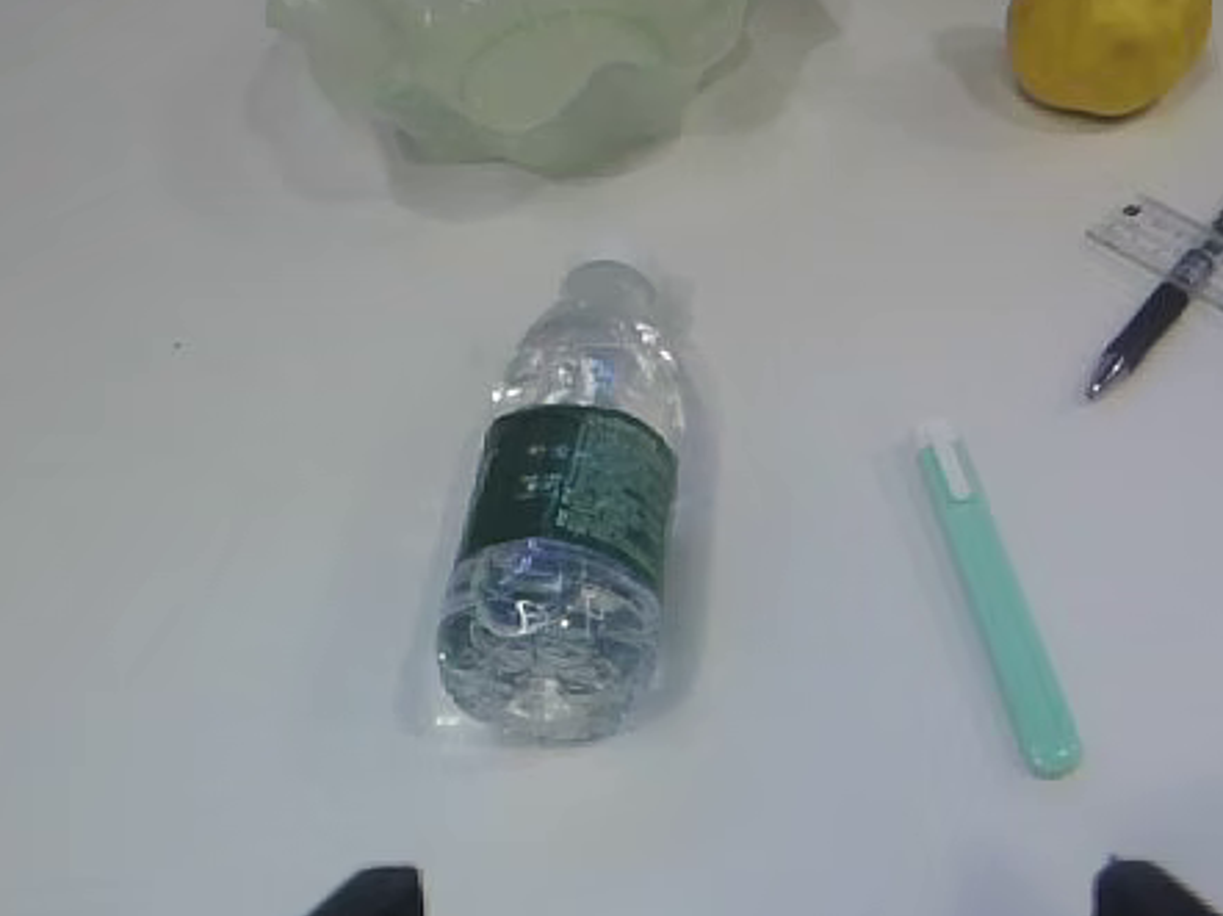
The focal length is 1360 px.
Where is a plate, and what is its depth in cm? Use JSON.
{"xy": [510, 51], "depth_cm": 60.6}
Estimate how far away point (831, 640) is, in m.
0.404
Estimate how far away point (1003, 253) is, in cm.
49.3
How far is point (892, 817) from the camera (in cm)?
36.8
